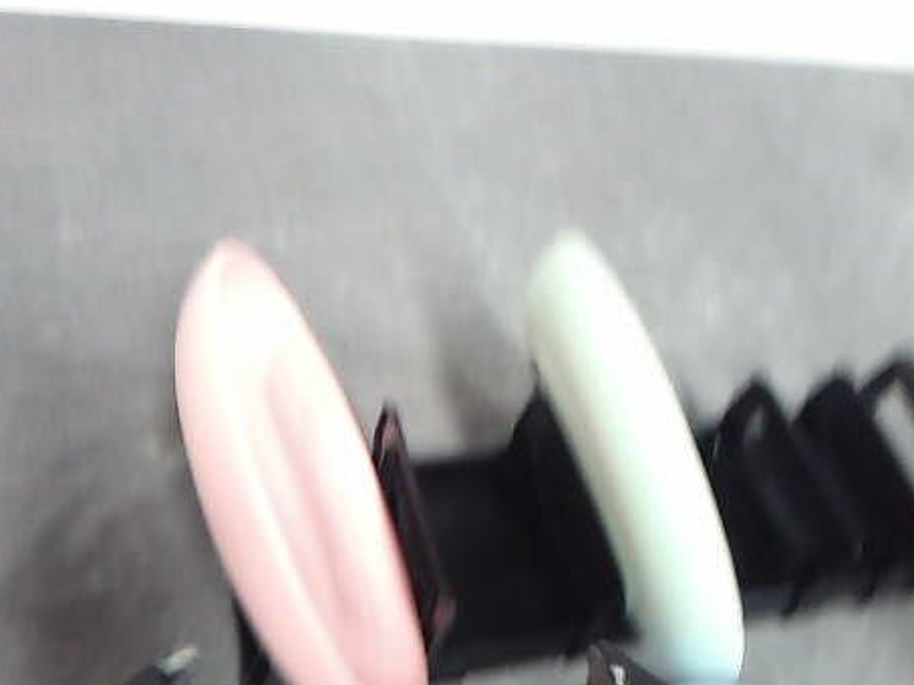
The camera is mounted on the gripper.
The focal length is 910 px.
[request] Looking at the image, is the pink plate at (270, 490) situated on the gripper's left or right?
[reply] left
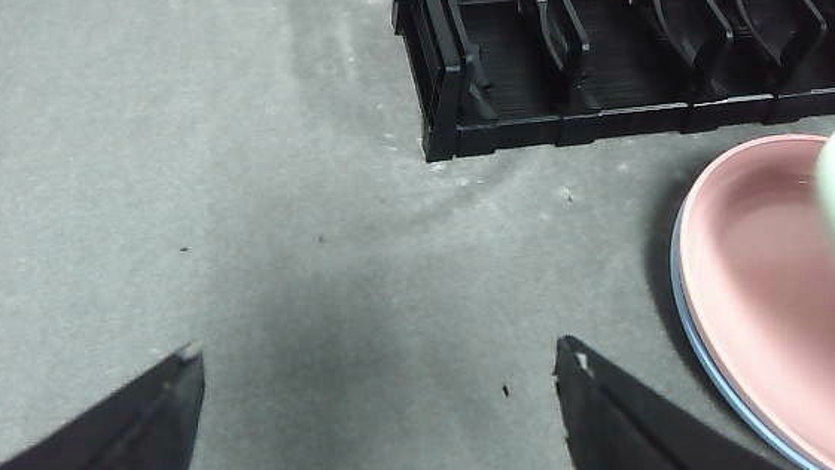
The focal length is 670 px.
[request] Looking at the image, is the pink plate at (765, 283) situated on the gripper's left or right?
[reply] right
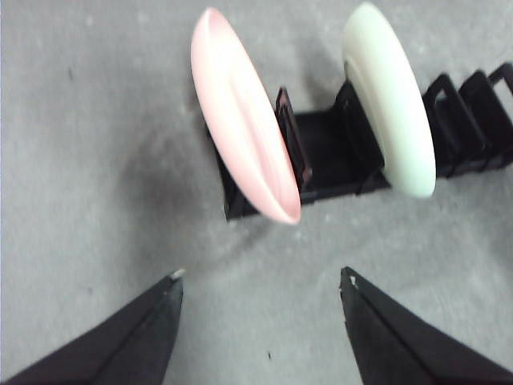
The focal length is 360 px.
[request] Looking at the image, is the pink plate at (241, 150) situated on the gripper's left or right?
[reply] left
